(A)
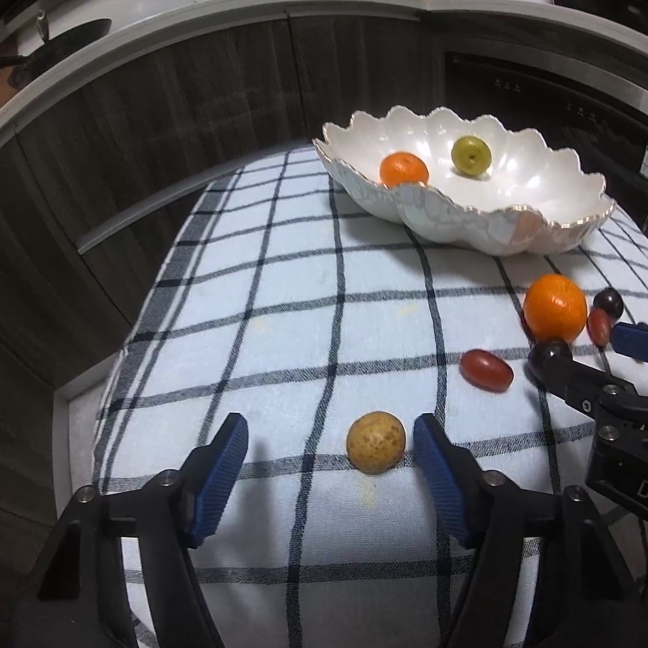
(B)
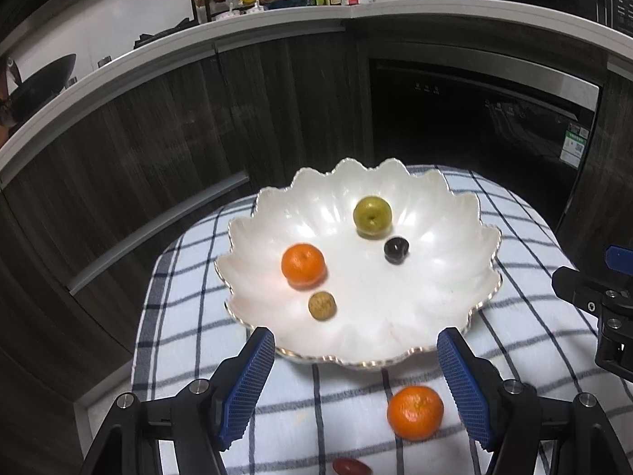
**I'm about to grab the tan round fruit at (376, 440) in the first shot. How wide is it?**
2.5 cm

